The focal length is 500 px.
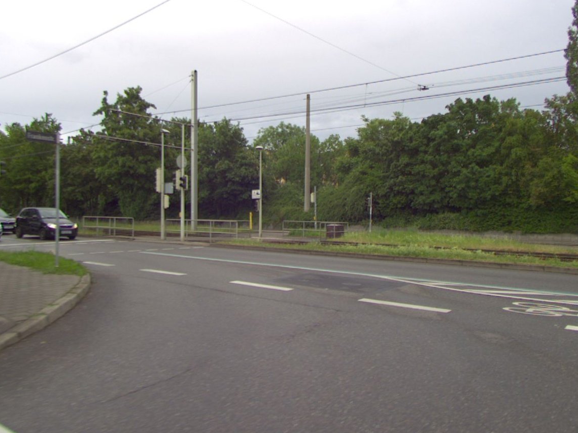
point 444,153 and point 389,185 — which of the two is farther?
point 389,185

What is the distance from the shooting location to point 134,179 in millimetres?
43651

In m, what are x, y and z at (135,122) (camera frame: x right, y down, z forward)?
(-13.37, -7.83, 42.77)

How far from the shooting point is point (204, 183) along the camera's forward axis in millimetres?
52714

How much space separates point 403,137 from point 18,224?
28.6 metres

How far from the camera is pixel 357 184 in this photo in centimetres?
4516

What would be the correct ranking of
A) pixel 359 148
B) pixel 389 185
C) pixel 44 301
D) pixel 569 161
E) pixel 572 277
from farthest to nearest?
pixel 359 148 → pixel 389 185 → pixel 569 161 → pixel 572 277 → pixel 44 301

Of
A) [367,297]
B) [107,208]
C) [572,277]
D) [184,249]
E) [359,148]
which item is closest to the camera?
[367,297]

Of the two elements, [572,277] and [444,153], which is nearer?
[572,277]

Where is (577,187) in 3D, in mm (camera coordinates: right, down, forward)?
(18546, -1795, 33981)

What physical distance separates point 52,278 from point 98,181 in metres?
37.2

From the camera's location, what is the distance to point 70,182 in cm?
4447

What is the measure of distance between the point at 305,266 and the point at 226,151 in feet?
134

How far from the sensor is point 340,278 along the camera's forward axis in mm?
10898

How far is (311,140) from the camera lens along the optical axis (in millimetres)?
56762

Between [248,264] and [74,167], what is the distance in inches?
1373

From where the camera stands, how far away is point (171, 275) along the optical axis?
10881 mm

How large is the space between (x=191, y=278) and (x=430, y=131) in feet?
110

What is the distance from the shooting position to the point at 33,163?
49971 mm

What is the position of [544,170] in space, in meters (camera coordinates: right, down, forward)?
(17.24, -3.04, 35.56)

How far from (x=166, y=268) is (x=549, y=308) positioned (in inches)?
320

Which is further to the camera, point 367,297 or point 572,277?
point 572,277

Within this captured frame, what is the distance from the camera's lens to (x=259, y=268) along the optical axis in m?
12.5
